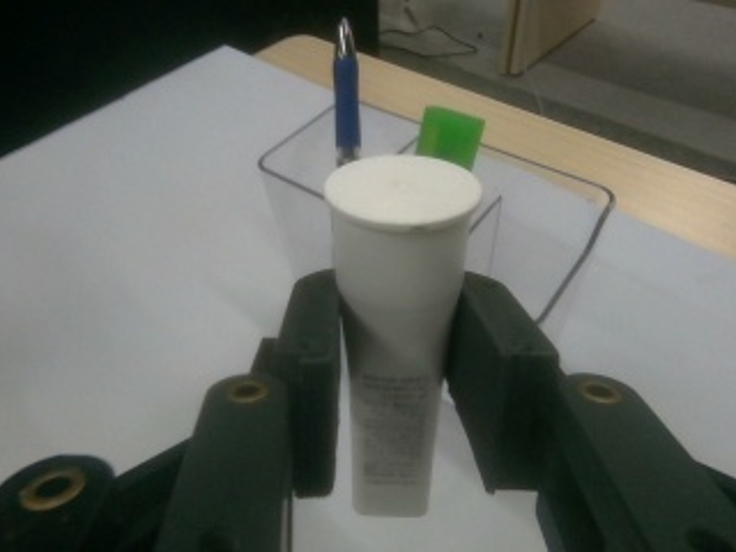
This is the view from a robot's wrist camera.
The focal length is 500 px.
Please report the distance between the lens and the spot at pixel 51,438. About 24.0 cm
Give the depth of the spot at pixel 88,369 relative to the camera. About 26.5 cm
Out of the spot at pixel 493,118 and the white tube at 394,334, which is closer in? The white tube at 394,334
